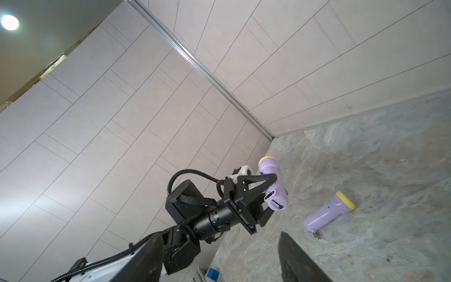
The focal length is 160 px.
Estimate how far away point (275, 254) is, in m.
0.48
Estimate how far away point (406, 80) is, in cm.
41.1
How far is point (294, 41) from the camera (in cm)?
48.4
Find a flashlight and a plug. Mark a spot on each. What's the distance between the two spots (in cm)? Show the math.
Flashlight: pixel (270, 166), depth ≈ 35.3 cm
Plug: pixel (277, 205), depth ≈ 28.5 cm
Difference across the image ≈ 5.9 cm
Depth difference = 35.3 − 28.5 = 6.8 cm
Distance = √(difference across the image² + depth difference²) = √(5.9² + 6.8²) = 9.0 cm
